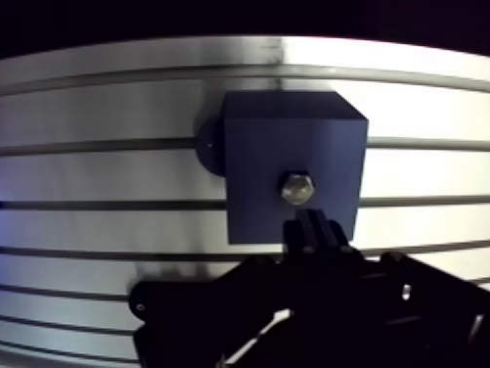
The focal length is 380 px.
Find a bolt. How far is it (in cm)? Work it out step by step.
Location: (296, 191)
Edges: (290, 203), (305, 175)
Span in the image = √((305 − 290)² + (203 − 175)²) = 32 px
True span ≈ 1.7 cm
Depth = focal length × true span / span in the image = 380 × 1.7 / 32 = 20.2 cm
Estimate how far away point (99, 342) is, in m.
0.36
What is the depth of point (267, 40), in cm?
23.0
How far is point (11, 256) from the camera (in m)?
0.31
